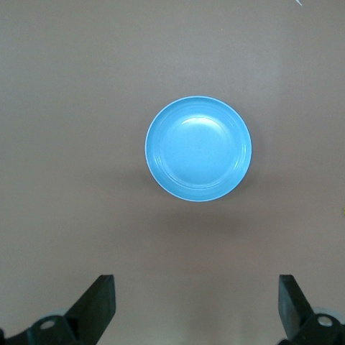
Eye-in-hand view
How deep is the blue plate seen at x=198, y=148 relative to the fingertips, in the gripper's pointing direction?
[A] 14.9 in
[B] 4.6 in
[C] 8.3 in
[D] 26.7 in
A
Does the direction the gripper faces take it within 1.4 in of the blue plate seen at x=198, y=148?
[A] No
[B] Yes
A
